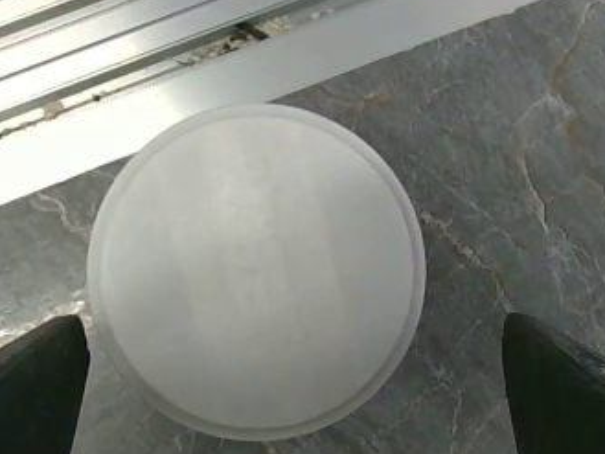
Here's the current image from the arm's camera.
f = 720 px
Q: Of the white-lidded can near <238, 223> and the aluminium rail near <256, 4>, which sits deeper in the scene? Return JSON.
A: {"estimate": "aluminium rail"}
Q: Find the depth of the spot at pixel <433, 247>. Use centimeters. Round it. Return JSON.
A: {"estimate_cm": 21}
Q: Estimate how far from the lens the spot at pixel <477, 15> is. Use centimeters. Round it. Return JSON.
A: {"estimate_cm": 22}
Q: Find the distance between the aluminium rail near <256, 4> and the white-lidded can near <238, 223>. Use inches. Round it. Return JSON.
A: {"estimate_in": 5}
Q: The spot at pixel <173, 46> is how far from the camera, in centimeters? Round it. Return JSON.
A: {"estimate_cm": 24}
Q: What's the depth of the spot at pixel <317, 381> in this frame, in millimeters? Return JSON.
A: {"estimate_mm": 136}
